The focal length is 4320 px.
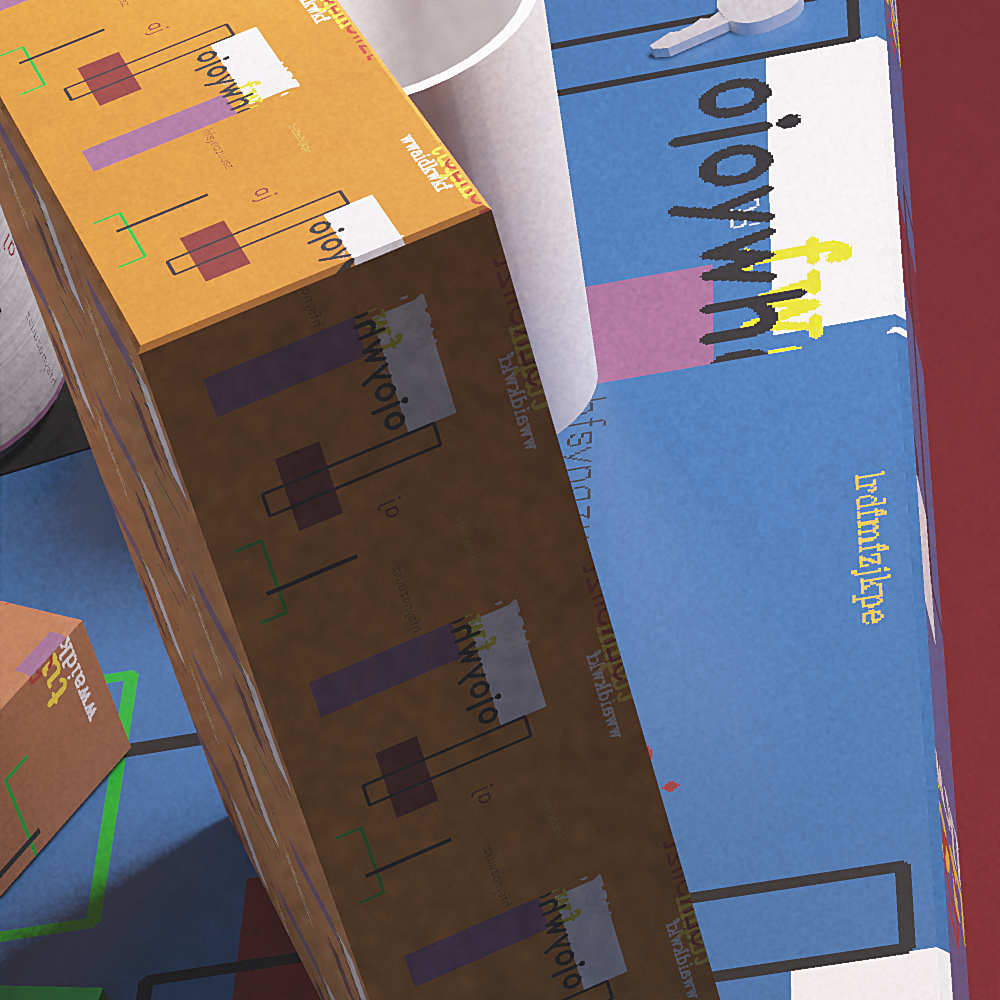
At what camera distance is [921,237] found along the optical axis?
7.558 feet

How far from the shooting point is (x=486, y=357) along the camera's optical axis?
2.083 ft

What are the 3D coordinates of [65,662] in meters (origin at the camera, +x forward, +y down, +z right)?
(0.862, 0.032, -0.087)

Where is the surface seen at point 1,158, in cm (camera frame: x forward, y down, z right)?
(72.2, -5.7, -8.3)

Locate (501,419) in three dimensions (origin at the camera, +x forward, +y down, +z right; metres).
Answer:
(0.642, -0.012, 0.000)

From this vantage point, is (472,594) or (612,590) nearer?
(472,594)

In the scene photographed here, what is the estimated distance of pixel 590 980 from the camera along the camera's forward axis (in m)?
0.705

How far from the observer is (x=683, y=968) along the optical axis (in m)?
0.711

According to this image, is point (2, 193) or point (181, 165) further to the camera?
point (2, 193)

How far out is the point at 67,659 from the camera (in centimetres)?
86.2

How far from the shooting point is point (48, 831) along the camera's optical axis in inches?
34.11

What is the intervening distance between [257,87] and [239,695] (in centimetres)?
10.0

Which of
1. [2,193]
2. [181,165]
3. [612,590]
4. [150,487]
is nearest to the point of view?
[181,165]

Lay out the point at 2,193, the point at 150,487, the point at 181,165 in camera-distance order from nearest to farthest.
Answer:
the point at 181,165, the point at 150,487, the point at 2,193

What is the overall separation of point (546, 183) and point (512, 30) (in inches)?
1.57

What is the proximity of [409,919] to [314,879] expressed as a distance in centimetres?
2.2

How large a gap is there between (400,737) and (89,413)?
130 mm

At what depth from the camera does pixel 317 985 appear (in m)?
0.805

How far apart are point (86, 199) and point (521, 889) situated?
0.132 metres

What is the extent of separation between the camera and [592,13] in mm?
1071

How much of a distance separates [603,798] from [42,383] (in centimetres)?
32.2

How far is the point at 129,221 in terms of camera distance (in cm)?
64.1
